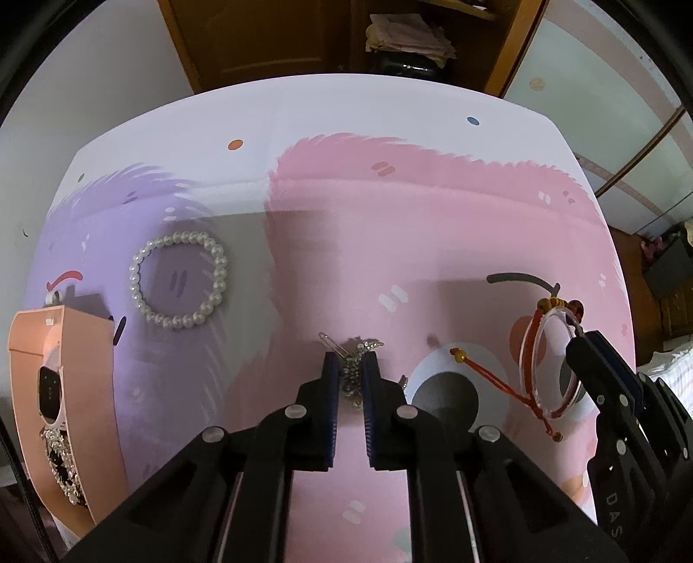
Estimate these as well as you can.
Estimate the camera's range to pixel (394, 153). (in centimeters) 17.3 cm
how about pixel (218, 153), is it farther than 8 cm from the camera yes
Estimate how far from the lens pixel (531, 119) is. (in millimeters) 206 mm
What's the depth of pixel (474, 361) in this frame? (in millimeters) 136 mm
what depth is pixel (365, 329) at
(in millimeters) 140 mm
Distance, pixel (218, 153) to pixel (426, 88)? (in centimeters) 21.0 cm
